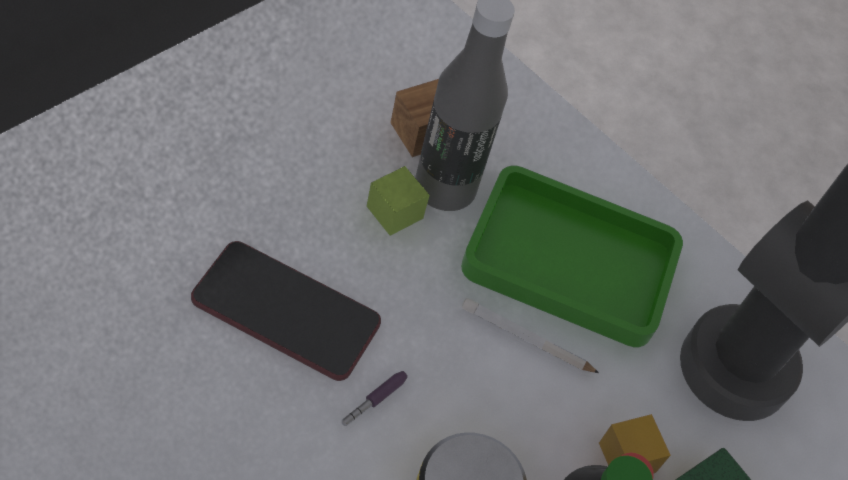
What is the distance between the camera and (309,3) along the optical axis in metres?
1.16

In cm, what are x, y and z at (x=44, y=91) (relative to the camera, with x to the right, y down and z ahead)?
(-37.3, -14.6, 109.7)

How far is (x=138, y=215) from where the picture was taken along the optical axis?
38.64 inches

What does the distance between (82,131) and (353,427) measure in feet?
1.24

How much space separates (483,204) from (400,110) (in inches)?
4.66

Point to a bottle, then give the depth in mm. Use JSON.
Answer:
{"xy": [467, 111], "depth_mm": 921}

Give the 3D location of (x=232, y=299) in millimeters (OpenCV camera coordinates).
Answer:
(-161, 50, 939)

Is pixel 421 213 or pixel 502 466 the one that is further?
pixel 421 213

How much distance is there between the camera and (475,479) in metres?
0.85

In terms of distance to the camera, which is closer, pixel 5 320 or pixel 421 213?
pixel 5 320

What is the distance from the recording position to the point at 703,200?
7.394 feet

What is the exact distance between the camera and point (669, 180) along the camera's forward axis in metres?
2.27

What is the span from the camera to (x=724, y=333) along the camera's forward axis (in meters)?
0.94

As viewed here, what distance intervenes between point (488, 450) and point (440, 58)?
0.45 m

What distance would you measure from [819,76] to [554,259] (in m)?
1.72

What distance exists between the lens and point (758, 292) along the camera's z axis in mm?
880

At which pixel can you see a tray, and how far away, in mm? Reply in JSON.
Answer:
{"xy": [574, 256], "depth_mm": 1025}

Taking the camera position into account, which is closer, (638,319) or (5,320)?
(5,320)

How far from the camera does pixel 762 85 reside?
2.46 m
